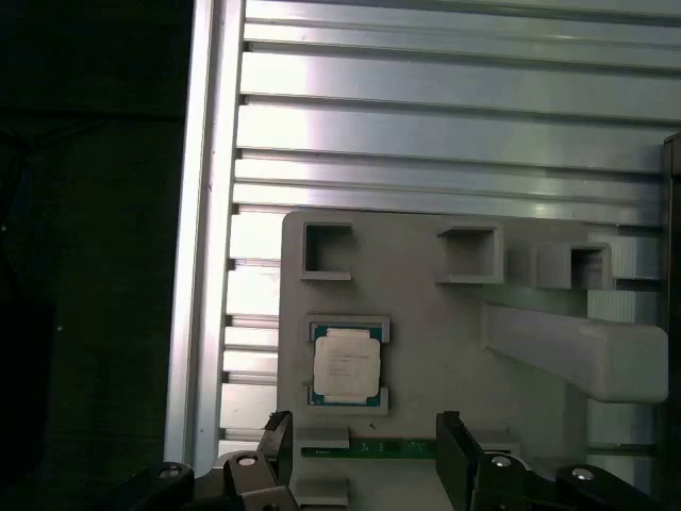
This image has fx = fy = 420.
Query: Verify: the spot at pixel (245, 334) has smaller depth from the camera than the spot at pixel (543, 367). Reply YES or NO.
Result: NO
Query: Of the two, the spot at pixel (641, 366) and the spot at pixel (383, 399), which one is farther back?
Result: The spot at pixel (383, 399)
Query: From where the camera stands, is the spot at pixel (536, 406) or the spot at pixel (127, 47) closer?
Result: The spot at pixel (536, 406)
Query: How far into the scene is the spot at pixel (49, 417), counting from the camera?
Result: About 110.6 cm
